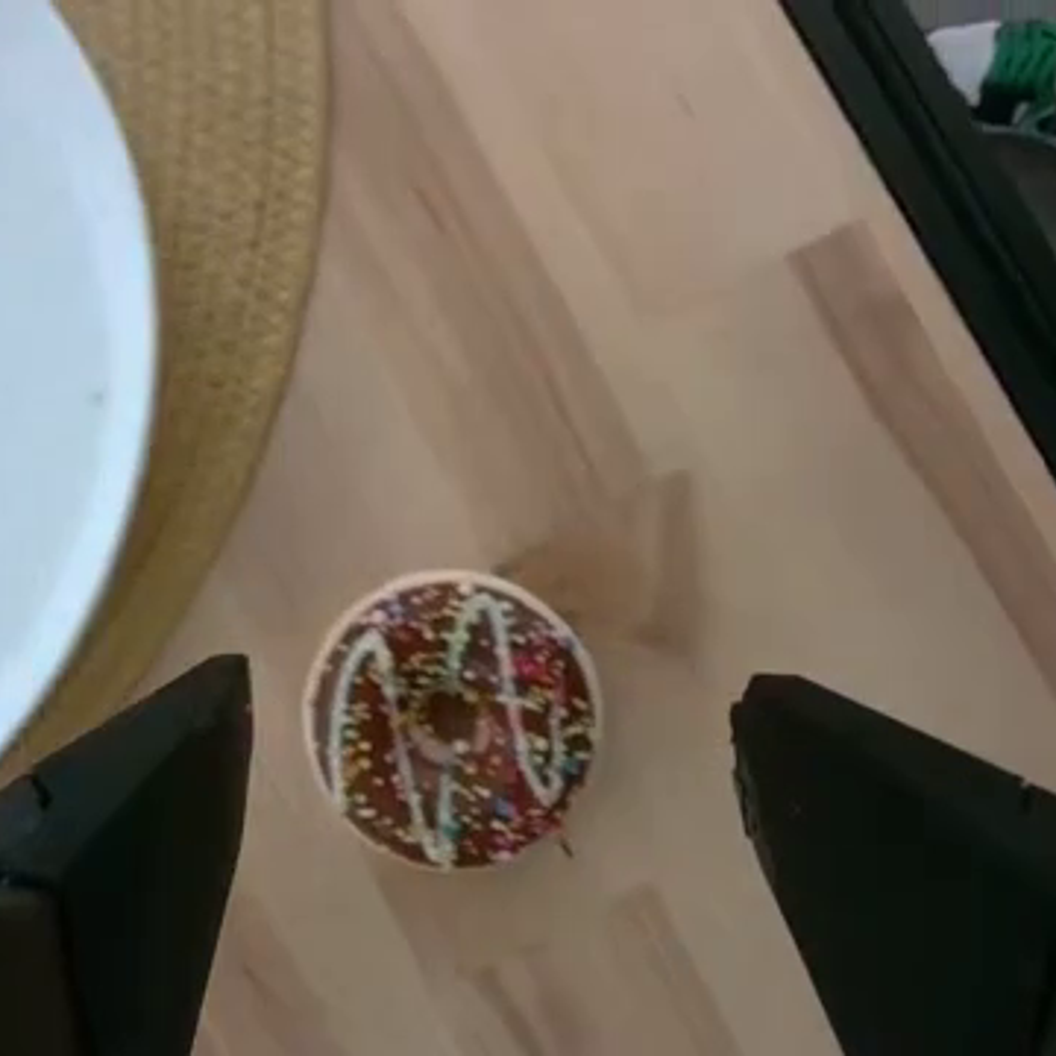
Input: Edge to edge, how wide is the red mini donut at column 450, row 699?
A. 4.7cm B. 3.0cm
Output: A
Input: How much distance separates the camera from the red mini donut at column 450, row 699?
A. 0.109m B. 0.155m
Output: B
